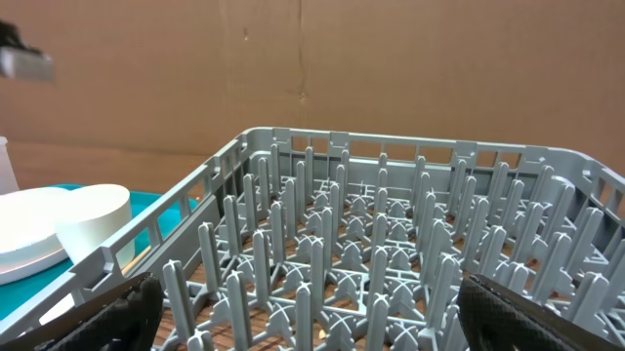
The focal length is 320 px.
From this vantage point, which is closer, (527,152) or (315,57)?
(527,152)

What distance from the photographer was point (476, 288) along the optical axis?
0.283ft

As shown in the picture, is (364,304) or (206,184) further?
(206,184)

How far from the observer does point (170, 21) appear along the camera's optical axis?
0.58m

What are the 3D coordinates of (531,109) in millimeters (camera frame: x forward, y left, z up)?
(516, -365, 106)

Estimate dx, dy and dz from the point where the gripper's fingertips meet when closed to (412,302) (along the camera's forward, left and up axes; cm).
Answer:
(19.5, -9.5, -8.3)

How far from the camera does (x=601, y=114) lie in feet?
1.64

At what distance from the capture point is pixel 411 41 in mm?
512

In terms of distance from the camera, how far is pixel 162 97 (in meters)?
0.64

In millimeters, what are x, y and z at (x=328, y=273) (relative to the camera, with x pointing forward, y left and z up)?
(332, -20, -104)

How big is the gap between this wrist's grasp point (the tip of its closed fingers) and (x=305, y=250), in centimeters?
27.7

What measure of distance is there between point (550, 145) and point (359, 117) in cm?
32.4

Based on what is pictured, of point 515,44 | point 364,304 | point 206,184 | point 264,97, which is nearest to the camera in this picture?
point 364,304

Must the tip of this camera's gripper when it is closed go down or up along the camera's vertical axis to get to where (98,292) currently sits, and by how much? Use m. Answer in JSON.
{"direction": "down", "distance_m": 0.050}

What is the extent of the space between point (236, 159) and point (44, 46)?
541mm

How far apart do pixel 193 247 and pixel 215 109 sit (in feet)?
1.17

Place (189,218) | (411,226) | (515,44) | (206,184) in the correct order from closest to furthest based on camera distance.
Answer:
(189,218) < (206,184) < (411,226) < (515,44)

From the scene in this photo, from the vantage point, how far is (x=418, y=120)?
1.834ft

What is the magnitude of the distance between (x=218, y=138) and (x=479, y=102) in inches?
19.34

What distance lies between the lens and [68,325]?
62 millimetres

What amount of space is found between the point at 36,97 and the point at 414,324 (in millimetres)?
890

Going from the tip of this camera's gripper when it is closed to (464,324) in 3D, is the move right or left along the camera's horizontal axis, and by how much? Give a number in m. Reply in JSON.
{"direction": "right", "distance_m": 0.046}

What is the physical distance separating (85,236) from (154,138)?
417 millimetres

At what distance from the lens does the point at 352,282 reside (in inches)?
12.29

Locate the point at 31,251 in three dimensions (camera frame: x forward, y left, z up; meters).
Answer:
(0.355, 0.314, -0.087)

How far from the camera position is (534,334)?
0.211 ft

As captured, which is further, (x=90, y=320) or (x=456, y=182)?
(x=456, y=182)
